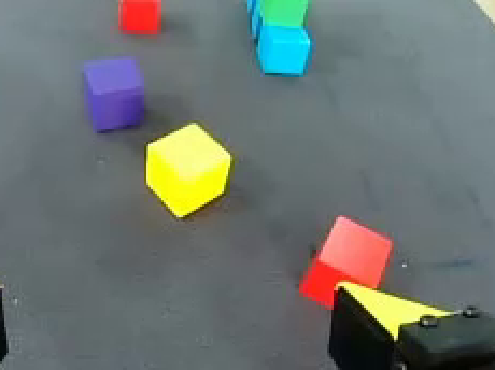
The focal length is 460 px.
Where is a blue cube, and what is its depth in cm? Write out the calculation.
Location: (283, 48)
Endpoints: (257, 49), (310, 49)
Size in the image = 310 - 257 = 53 px
True size ≈ 3.9 cm
Distance from the camera = focal length × true size / size in the image = 460 × 3.9 / 53 = 33.8 cm
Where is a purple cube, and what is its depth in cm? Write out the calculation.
Location: (115, 91)
Endpoints: (109, 58), (121, 128)
Size in the image = √((121 - 109)² + (128 - 58)²) = 71 px
True size ≈ 4.2 cm
Distance from the camera = focal length × true size / size in the image = 460 × 4.2 / 71 = 27.2 cm
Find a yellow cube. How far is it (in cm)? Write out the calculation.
Location: (186, 162)
Endpoints: (160, 138), (215, 198)
Size in the image = √((215 - 160)² + (198 - 138)²) = 81 px
True size ≈ 4.2 cm
Distance from the camera = focal length × true size / size in the image = 460 × 4.2 / 81 = 23.9 cm
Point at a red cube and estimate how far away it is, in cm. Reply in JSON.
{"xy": [354, 254], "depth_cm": 18.5}
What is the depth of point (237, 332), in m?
0.187
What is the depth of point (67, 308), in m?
0.187
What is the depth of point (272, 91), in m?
0.314
